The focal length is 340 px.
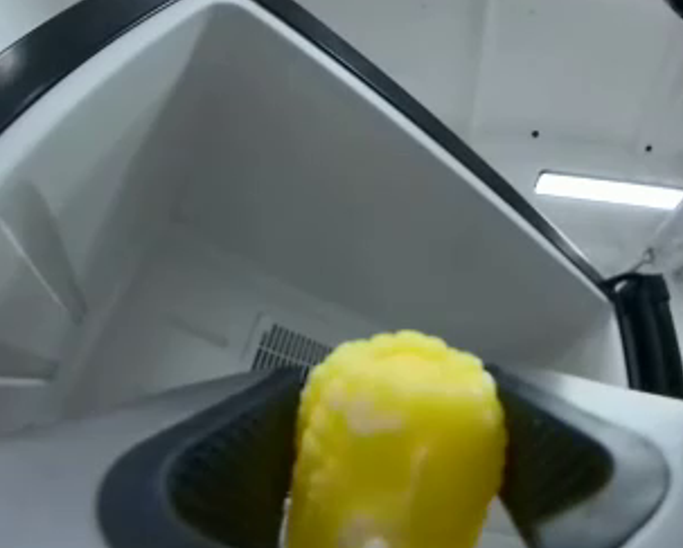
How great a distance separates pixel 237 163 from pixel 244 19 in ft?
0.302

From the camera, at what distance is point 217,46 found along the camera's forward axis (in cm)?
12.5

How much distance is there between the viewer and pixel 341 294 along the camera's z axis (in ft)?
1.062

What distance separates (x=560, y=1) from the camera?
4.625ft

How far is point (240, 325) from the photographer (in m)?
0.294

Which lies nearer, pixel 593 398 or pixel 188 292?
pixel 593 398

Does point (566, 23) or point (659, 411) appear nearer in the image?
point (659, 411)

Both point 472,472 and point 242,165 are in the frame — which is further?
point 242,165

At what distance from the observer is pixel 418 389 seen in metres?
0.099

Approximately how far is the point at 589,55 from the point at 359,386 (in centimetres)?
271.3

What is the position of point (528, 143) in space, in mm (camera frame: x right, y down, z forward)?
(1547, -1041, 2401)

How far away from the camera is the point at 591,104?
6.353ft

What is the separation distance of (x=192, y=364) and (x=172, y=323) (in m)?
0.035

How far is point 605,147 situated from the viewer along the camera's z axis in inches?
85.93

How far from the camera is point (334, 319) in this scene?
345 millimetres

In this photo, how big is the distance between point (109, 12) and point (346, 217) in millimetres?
170

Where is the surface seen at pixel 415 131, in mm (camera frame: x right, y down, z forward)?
(37, -70, 156)

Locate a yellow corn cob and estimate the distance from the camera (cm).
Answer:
(393,508), 8.9 cm
